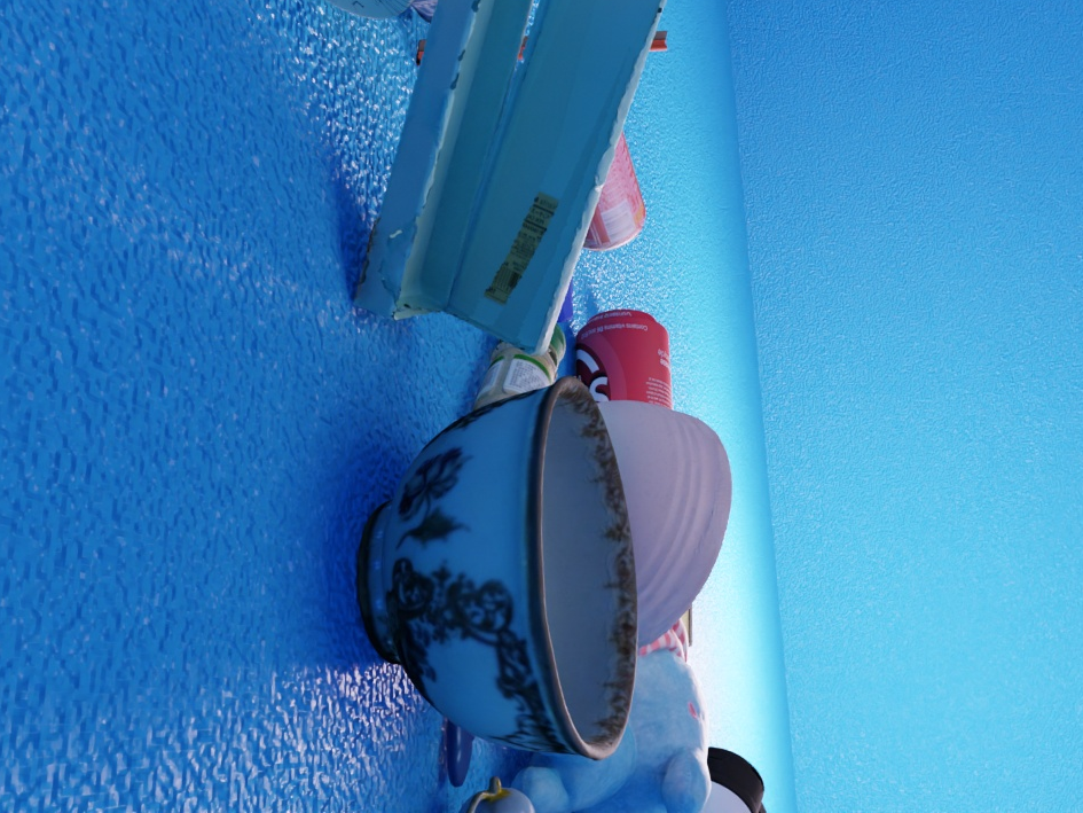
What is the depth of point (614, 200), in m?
0.66
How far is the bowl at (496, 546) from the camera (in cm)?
45.5
